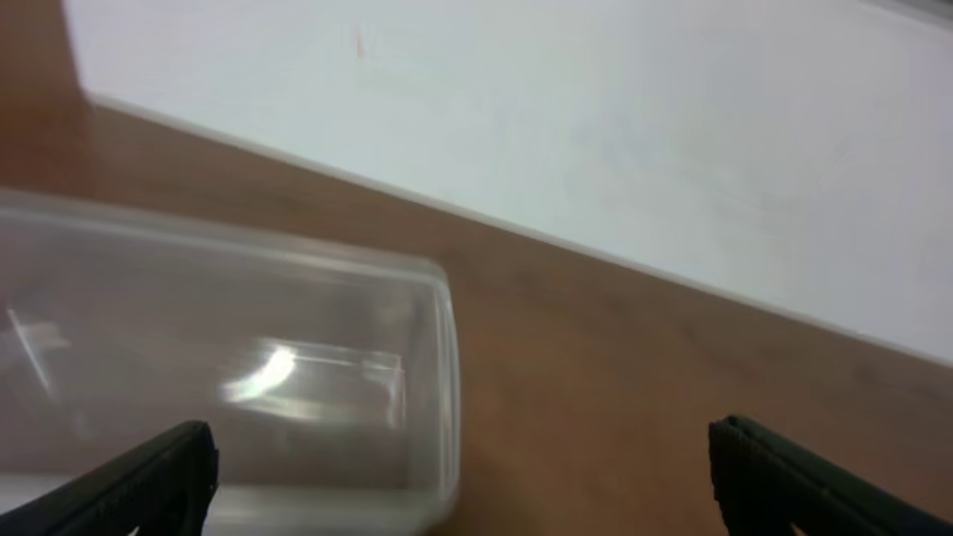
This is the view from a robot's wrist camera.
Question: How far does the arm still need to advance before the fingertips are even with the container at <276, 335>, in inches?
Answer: Close to 11 inches.

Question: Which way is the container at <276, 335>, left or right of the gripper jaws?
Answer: Left.

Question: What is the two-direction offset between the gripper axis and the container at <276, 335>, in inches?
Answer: The gripper should go 7 inches to the left and 6 inches down.

